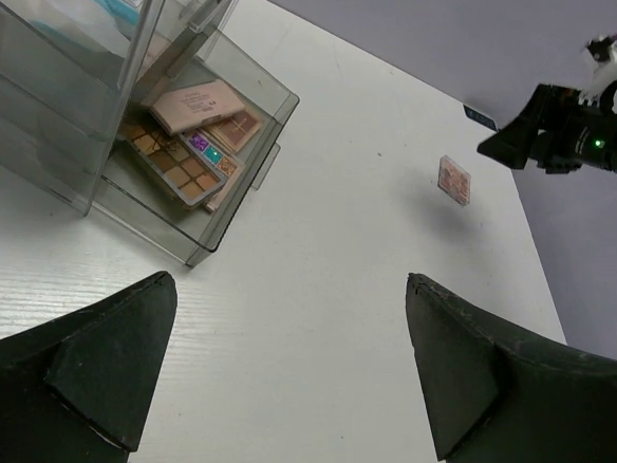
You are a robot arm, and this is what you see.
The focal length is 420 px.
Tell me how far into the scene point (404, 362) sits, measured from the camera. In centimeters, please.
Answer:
49.5 cm
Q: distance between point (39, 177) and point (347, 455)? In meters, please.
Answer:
0.376 m
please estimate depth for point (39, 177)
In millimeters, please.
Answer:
329 mm
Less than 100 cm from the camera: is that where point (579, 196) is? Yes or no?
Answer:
yes
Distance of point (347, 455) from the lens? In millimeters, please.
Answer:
407 mm
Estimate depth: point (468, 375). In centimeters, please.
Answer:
9.1 cm
